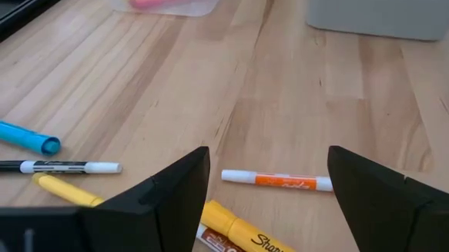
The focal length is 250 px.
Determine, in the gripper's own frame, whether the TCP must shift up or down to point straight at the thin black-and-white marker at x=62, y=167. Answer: down
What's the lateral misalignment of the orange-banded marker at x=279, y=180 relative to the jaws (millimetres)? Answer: right by 14 mm
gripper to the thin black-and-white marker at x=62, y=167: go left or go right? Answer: left
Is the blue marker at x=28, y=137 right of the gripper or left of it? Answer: left
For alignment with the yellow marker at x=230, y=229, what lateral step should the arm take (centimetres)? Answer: left by 2.3 cm
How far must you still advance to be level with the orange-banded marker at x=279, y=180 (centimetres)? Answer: 7.5 cm
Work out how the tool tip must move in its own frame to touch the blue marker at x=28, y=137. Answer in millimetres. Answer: left by 218 mm / down by 43 mm / forward by 114 mm
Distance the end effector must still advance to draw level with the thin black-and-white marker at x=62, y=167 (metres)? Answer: 0.092 m
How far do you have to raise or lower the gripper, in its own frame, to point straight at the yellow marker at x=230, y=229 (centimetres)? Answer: down by 7.8 cm
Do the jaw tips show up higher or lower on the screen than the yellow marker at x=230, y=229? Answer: higher
